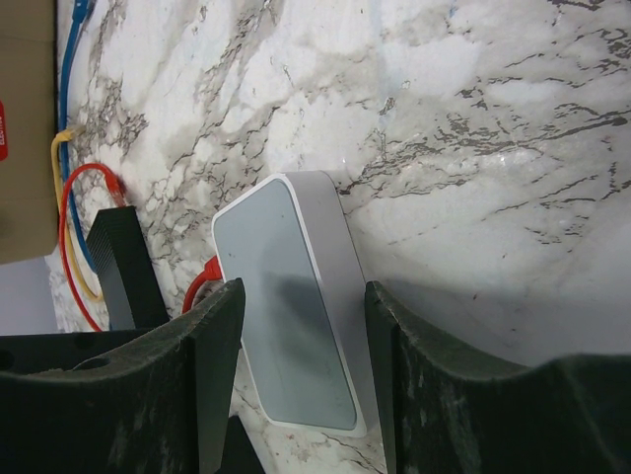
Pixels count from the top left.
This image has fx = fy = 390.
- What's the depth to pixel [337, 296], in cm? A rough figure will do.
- 14 cm
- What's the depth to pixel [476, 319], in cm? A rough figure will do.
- 12 cm
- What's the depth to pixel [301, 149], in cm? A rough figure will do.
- 17 cm
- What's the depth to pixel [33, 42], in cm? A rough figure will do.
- 40 cm
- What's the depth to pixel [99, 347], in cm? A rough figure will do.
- 17 cm
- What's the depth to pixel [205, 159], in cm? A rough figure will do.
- 23 cm
